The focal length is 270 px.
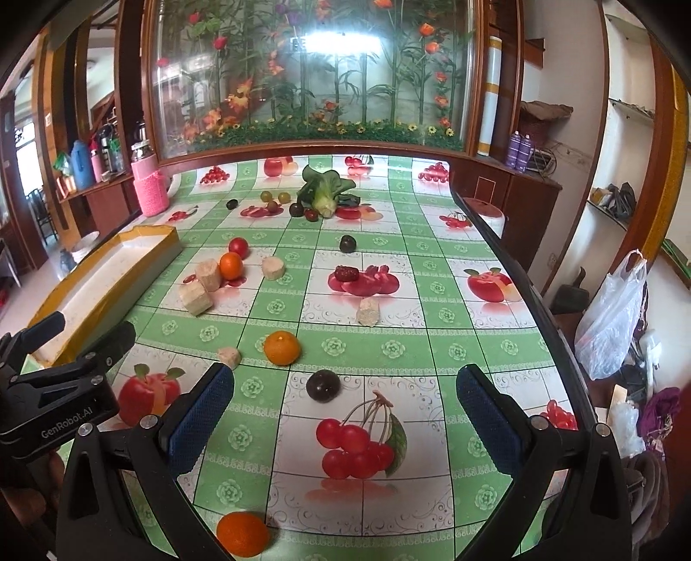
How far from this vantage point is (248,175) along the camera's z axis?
0.606 m

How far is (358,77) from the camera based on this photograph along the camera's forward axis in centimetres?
102.0

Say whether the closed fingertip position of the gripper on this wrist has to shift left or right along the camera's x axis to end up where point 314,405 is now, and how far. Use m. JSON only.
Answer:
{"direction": "left", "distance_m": 0.025}

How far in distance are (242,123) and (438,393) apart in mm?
1473

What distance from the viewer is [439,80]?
3.308 feet

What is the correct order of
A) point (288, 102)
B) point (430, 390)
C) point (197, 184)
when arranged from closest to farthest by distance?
point (430, 390) → point (197, 184) → point (288, 102)

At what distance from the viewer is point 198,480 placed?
14.0 cm

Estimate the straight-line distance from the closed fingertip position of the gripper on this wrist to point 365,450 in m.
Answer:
0.098

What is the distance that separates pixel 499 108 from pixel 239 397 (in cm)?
175.7

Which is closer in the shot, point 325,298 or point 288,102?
point 325,298

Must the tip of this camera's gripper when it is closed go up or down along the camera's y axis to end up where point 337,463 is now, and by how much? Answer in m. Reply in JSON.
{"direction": "down", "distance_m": 0.093}

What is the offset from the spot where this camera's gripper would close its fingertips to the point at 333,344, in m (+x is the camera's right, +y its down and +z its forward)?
(-0.011, 0.019, 0.125)

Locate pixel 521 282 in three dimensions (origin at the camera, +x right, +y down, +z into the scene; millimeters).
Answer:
(261, -7, 326)

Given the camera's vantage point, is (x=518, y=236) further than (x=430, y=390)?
Yes

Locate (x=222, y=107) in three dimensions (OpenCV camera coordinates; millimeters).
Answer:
(-630, -940, 1038)

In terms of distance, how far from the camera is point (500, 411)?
68 mm

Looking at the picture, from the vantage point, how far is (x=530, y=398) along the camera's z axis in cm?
19.4

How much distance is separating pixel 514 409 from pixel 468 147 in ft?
4.902

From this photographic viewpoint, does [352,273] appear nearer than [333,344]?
No

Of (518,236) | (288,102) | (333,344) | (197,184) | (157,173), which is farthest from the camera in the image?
(518,236)

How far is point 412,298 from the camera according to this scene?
306 mm

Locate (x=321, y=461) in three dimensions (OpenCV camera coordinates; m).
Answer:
(-0.016, 0.128, 0.166)

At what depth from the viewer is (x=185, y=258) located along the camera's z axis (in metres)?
0.359

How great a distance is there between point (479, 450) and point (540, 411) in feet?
0.272

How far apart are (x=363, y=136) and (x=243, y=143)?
0.631 m

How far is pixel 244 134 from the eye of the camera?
3.812 ft

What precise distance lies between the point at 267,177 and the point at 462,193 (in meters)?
1.112
